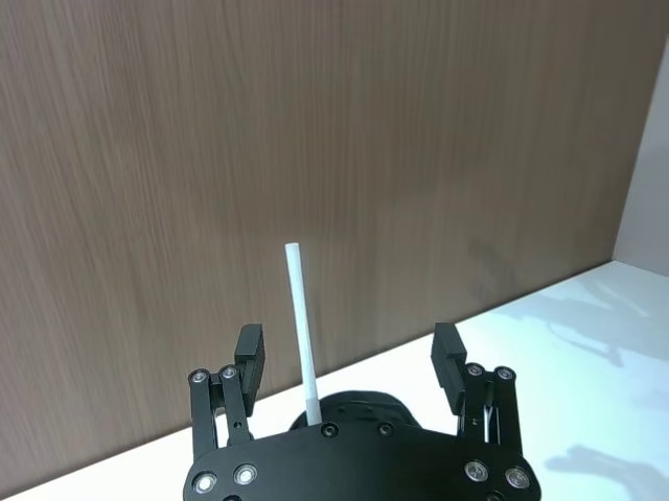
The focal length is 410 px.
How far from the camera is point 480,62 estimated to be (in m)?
0.43

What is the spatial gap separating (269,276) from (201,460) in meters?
0.26

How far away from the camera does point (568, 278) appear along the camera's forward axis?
68.1cm

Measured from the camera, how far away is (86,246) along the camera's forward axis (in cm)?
29.6

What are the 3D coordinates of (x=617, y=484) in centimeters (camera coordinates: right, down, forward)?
(22.9, 18.8, 32.9)

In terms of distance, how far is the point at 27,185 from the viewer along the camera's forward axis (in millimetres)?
266

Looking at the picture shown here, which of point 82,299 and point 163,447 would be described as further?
point 163,447

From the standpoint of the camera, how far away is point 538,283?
25.10 inches

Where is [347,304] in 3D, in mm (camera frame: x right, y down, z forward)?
(15, 56, 446)

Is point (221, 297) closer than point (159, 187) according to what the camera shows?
No

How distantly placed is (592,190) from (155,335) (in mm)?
642

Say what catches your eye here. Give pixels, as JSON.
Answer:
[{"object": "straw", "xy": [301, 334]}]

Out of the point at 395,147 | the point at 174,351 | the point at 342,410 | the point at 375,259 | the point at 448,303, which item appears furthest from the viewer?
the point at 448,303

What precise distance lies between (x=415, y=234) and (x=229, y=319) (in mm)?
223

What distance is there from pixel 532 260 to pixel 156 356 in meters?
0.52

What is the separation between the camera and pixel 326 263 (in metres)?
0.41

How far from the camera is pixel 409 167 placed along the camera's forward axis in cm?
42.9

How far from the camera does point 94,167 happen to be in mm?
282
